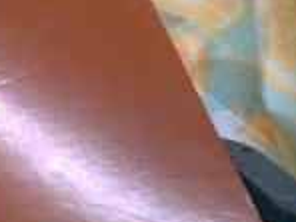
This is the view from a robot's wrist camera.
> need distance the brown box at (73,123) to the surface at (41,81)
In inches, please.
They're about 0.5 inches apart.
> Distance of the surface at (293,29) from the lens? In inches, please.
Maybe 5.2 inches.
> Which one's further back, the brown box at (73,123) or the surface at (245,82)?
Looks like the surface at (245,82).
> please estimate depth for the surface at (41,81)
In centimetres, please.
It's roughly 8.5 centimetres from the lens.
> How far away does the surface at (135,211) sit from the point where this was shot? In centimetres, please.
Maybe 7.2 centimetres.
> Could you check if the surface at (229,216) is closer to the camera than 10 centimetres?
yes
